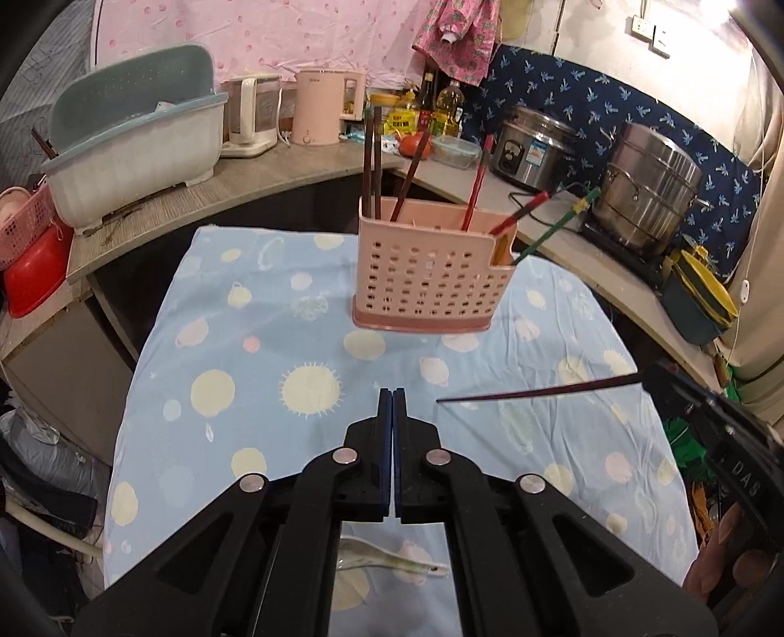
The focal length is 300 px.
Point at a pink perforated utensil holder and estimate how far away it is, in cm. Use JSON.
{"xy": [426, 275], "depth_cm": 32.2}
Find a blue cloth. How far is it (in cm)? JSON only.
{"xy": [257, 370], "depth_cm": 30.0}
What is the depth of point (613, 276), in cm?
56.5
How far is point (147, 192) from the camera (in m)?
0.40
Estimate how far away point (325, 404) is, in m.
0.29
